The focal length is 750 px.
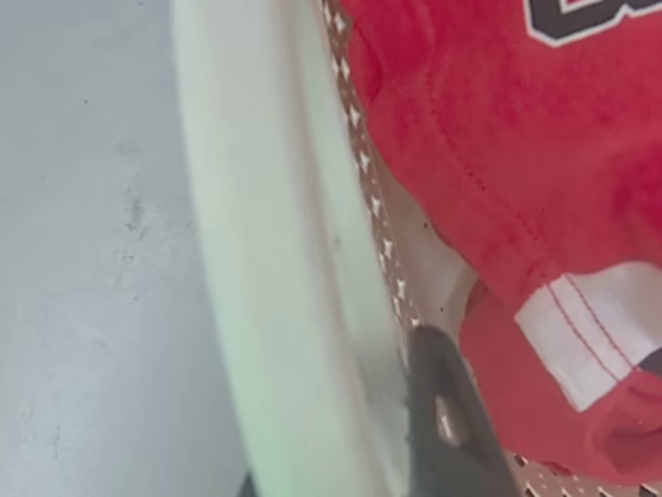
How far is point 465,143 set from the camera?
6.65 inches

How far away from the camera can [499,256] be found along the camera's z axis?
166 mm

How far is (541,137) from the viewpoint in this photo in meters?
0.16

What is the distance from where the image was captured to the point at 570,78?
0.16 m

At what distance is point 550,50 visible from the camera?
16.5 cm

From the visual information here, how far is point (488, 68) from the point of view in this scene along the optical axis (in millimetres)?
168
